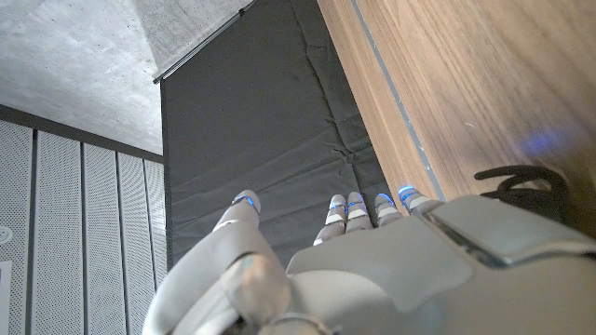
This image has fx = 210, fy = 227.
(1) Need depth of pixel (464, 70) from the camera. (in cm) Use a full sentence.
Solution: From the look of it, pixel (464, 70) is 14.1 cm from the camera.
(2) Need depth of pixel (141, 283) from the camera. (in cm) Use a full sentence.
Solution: From the look of it, pixel (141, 283) is 135.4 cm from the camera.
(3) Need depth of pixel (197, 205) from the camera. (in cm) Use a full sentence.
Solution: From the look of it, pixel (197, 205) is 82.1 cm from the camera.
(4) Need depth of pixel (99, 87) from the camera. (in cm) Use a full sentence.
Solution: From the look of it, pixel (99, 87) is 109.4 cm from the camera.
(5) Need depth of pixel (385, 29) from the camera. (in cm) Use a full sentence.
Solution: From the look of it, pixel (385, 29) is 24.2 cm from the camera.
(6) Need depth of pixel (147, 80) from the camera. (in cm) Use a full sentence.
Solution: From the look of it, pixel (147, 80) is 114.0 cm from the camera.
